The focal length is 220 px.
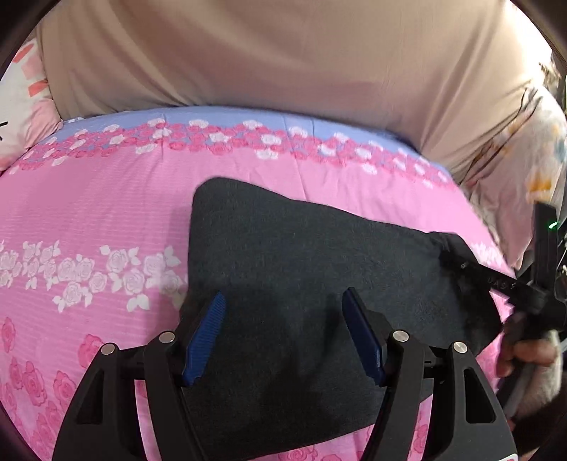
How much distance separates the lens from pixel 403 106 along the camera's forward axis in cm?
42.3

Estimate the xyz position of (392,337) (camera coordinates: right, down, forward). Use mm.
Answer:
(41, 38, 72)

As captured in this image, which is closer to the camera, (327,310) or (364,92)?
(327,310)

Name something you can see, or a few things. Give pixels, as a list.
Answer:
- pink rose-printed bedspread (89, 213)

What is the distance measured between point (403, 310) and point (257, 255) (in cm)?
12.4

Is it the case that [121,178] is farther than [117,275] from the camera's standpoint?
Yes

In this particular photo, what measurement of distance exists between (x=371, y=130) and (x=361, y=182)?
296 millimetres

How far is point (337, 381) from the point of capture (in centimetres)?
10.7

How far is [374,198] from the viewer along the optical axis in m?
0.315

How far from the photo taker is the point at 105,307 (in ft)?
0.412

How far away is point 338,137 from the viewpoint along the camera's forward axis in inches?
17.20

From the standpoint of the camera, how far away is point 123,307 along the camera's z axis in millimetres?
132

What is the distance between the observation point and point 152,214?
0.197m

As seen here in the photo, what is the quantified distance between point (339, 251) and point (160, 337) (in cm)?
13.7

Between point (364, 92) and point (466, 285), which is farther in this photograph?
point (364, 92)

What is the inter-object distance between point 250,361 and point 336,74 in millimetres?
465

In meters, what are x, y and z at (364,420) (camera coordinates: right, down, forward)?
(0.048, 0.109, 0.092)

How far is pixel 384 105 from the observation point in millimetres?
424
